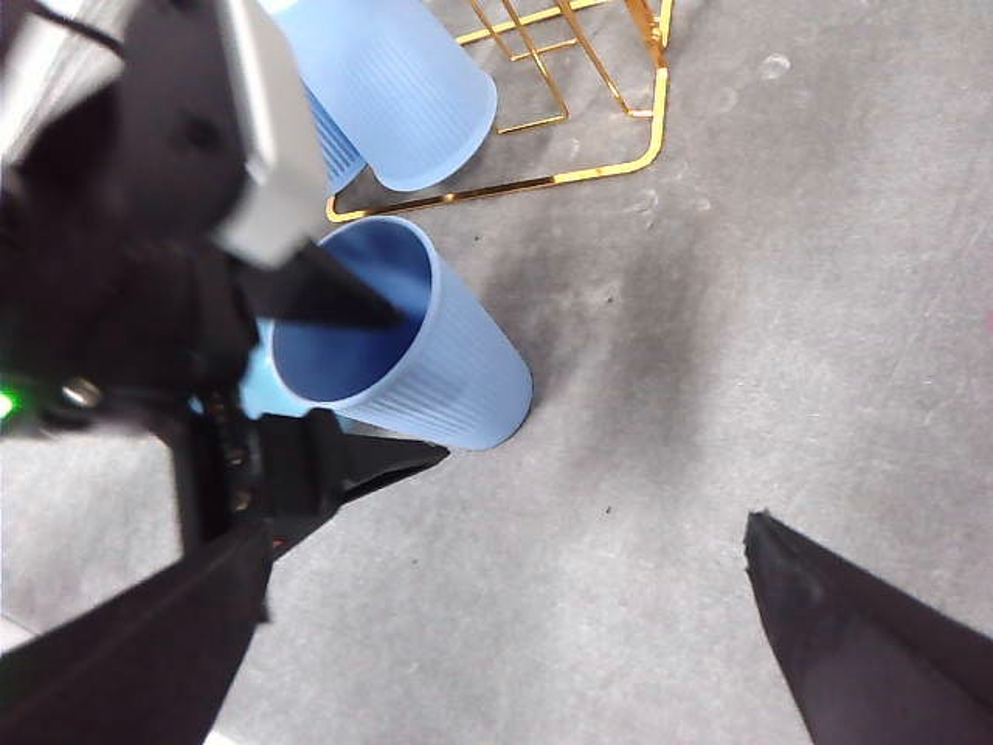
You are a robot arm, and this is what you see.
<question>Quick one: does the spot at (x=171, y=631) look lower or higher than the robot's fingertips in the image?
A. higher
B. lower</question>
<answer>B</answer>
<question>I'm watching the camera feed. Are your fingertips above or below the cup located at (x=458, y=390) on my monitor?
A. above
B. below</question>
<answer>B</answer>
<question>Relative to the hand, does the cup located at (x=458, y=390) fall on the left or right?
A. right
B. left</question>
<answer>B</answer>
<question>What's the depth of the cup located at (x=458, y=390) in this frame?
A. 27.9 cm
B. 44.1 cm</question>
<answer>A</answer>
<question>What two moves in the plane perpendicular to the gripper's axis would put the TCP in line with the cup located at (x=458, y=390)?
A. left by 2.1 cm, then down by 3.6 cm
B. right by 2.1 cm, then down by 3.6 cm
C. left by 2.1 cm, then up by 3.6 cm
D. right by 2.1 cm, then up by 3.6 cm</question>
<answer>A</answer>
